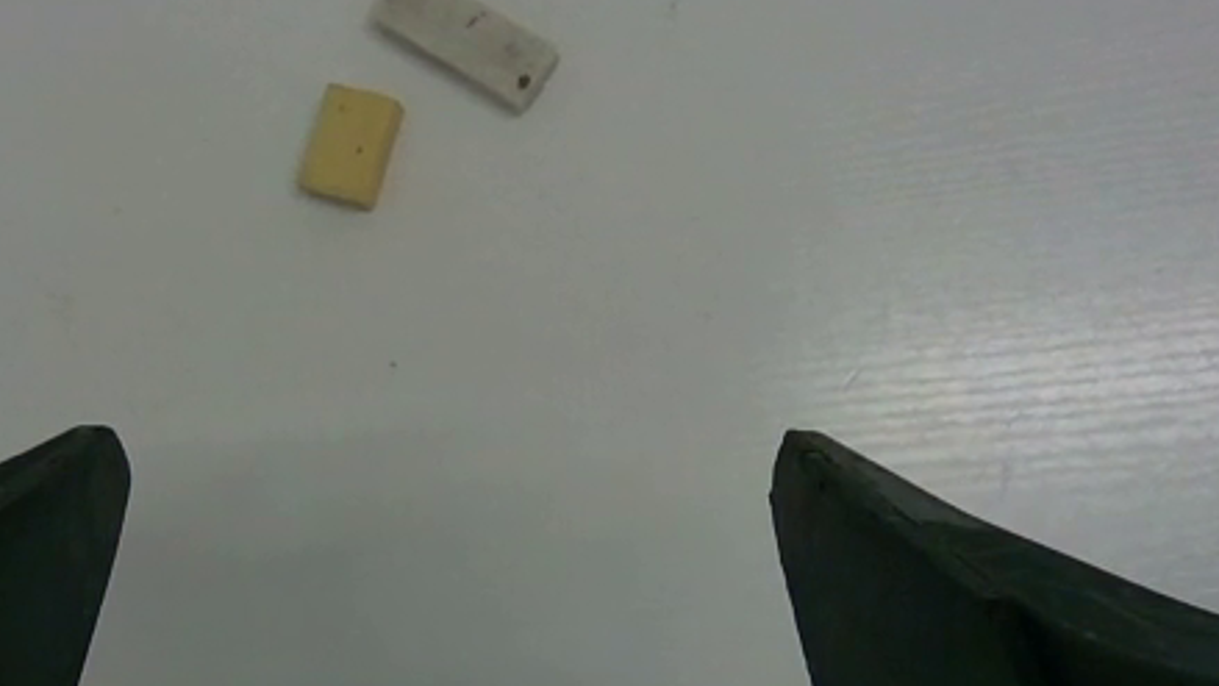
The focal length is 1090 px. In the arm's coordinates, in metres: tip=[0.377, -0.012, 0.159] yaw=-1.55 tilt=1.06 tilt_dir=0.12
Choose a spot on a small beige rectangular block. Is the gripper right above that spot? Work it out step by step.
Small beige rectangular block: pixel (345, 165)
Where the gripper would land: (558, 482)
Offset right in the image: about -0.059 m
Offset up in the image: about 0.090 m
Image right, in the arm's axes = (cos(yaw), sin(yaw)) = (cos(-1.55), sin(-1.55)) = (0.021, -1.000)
Image up, in the arm's axes = (-sin(yaw), cos(yaw)) = (1.000, 0.021)
Move = offset right * image right + offset up * image up = -0.059 * (0.021, -1.000) + 0.090 * (1.000, 0.021) = (0.089, 0.061) m
New position = tip + move = (0.377, -0.012) + (0.089, 0.061) = (0.466, 0.049) m
Distance to move = sqrt(0.089^2 + 0.061^2) = 0.108 m
Lined up (within 0.02 m)? 0.108 >= 0.02, so no
